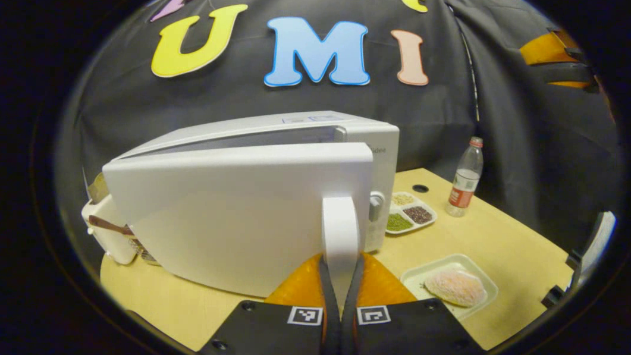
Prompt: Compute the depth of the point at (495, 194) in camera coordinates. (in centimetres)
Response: It's roughly 60.1 cm from the lens.

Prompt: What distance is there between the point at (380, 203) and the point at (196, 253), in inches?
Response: approx 10.2 in

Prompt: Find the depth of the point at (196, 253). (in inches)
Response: About 6.6 in.

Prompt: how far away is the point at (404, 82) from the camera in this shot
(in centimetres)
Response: That's 59.4 cm.

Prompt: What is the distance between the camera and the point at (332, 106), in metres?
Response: Roughly 0.584 m from the viewpoint.

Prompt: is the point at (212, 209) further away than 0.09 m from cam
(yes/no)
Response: Yes

